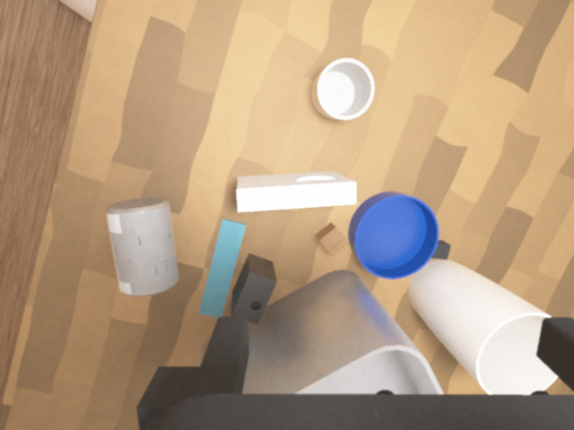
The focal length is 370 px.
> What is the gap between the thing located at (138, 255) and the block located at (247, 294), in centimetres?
7.7
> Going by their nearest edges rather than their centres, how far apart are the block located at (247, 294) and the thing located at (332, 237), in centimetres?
7.2
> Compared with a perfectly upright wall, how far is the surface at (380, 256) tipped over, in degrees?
90
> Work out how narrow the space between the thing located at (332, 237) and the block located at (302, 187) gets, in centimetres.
4.8
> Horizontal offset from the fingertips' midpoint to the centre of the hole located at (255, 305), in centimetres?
15.2
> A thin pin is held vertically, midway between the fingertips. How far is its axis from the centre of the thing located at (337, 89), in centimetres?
13.6
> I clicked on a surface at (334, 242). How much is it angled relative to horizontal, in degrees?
0
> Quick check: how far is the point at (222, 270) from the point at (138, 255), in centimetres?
12.6
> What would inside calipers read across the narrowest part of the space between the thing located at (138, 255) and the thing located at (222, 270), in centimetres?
4.3
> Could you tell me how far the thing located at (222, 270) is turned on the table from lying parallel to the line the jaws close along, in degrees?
74
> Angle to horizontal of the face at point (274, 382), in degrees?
90
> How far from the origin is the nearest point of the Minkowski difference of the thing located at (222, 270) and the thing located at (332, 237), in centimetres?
10.0
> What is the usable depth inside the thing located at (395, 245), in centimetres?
3.0
